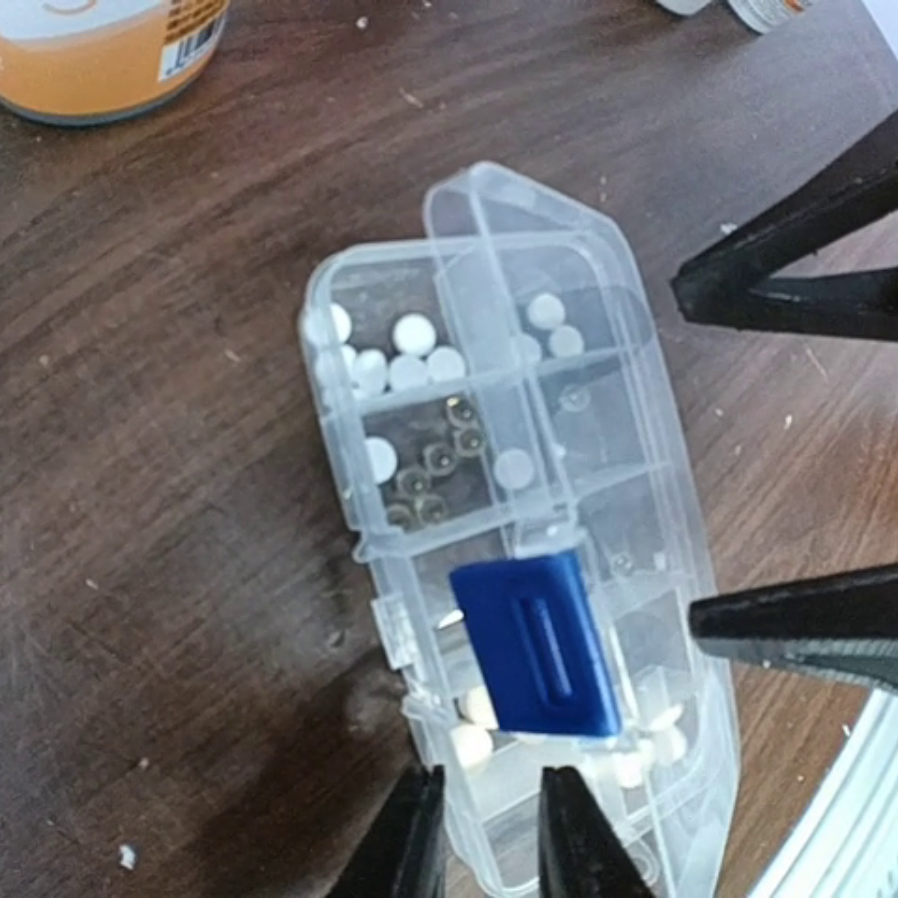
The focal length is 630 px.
fingertips to the orange-and-white bottle at x=60, y=60 along approach axis: 2.7 centimeters
gripper tip distance to the blue latch: 3.9 centimeters
the orange-and-white bottle at x=60, y=60 up/down offset (gripper frame): Up 11.7 centimeters
